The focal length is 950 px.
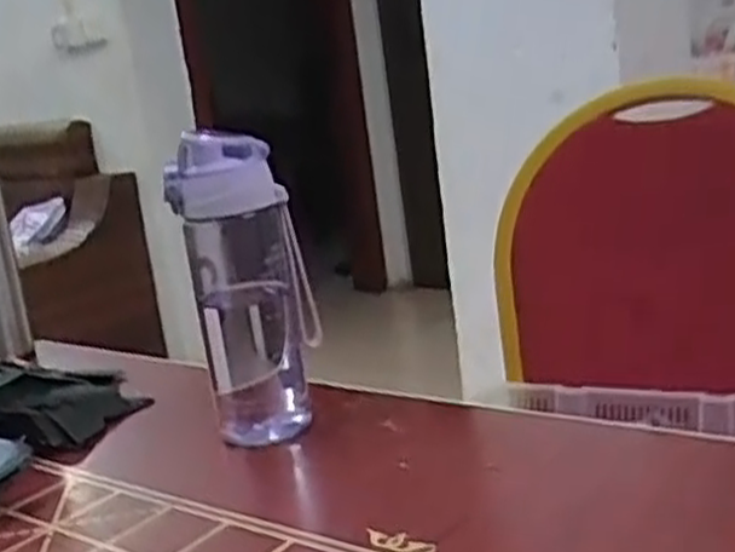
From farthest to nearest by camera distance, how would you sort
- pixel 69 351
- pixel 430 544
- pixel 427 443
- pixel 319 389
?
pixel 69 351 > pixel 319 389 > pixel 427 443 > pixel 430 544

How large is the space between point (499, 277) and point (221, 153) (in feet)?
2.124

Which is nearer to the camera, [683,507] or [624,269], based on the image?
[683,507]

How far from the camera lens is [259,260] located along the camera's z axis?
674 mm

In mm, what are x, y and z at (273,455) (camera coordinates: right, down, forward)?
(-67, 128, 673)

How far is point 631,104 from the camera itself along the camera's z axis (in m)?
1.194

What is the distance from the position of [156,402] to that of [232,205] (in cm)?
23.4

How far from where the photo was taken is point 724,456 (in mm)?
563

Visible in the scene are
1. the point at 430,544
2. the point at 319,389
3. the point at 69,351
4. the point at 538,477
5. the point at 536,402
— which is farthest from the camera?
the point at 536,402

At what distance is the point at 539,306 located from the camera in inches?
50.97

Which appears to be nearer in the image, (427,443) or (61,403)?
(427,443)

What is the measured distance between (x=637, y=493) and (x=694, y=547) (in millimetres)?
57

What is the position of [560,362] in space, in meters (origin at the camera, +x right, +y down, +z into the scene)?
(0.276, 0.124, 1.361)

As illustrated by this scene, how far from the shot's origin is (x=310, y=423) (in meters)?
0.696

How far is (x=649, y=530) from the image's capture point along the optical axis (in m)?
0.491

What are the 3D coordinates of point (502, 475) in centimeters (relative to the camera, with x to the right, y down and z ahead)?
(8.4, 12.3, 58.8)

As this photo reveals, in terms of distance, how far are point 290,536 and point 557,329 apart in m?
0.837

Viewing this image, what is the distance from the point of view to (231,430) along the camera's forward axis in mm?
695

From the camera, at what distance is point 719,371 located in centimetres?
141.3

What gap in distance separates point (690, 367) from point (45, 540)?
1.061m

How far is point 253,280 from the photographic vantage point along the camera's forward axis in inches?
27.38

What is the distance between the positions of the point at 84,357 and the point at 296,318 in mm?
384

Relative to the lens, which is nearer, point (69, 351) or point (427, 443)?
point (427, 443)
